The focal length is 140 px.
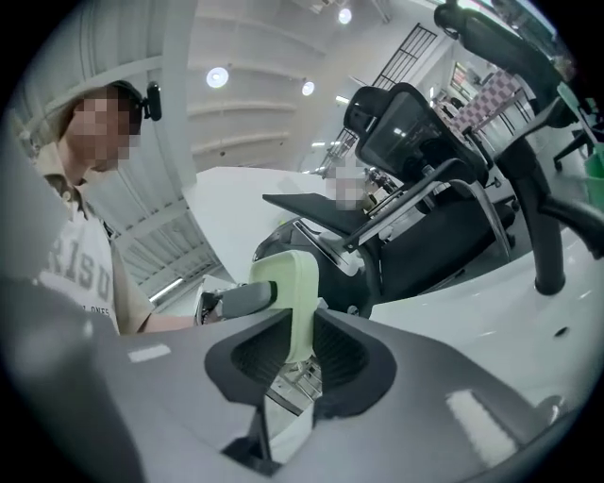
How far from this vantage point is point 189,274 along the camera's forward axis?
346.4cm

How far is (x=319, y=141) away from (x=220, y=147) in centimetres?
427.1

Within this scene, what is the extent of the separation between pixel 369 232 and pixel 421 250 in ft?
0.86

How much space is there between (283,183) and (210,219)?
1.29 metres

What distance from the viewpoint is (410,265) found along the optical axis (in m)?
0.39

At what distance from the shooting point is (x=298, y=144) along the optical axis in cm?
652.7

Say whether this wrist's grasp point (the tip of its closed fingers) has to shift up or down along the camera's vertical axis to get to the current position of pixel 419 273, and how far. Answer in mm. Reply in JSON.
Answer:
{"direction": "down", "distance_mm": 45}

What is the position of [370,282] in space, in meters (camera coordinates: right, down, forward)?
(0.200, 0.134, 0.398)

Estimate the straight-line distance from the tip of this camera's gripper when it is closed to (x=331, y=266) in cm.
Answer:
112.4

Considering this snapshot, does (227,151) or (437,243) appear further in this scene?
(227,151)

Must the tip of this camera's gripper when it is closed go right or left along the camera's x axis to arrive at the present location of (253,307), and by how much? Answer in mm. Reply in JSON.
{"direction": "left", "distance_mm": 45}

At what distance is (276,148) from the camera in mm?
6364

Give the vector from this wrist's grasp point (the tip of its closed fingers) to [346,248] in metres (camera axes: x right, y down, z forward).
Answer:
(0.118, -0.026, 0.256)

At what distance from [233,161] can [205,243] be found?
13.759ft

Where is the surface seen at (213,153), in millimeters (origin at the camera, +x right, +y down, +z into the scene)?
(-3439, -3228, 4391)

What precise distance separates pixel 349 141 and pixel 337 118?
1.16 meters

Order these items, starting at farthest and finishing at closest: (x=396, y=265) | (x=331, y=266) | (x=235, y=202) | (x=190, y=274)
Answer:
(x=190, y=274) → (x=235, y=202) → (x=331, y=266) → (x=396, y=265)

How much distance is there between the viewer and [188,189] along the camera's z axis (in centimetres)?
144.9

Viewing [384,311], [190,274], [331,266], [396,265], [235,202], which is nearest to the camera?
[384,311]

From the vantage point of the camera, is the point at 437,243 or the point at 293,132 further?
the point at 293,132

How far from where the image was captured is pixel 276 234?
1.19 m

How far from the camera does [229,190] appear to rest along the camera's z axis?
2149 millimetres

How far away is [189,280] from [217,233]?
3610 millimetres

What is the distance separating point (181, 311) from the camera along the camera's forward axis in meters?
2.99

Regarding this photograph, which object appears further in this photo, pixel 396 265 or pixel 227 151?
pixel 227 151

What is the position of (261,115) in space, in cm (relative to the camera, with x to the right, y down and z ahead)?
(-169.3, -489.4, 450.3)

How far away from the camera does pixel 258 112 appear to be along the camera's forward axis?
4.31 meters
